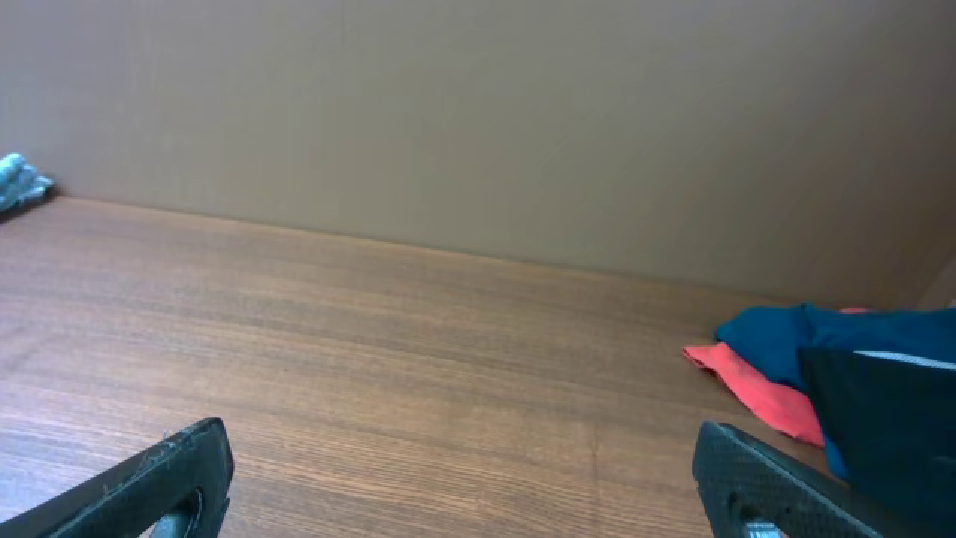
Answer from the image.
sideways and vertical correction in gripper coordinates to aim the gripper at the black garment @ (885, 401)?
You'd move 30.1 centimetres to the right and 16.4 centimetres down.
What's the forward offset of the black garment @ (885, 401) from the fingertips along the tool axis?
The black garment @ (885, 401): 21.0 centimetres.
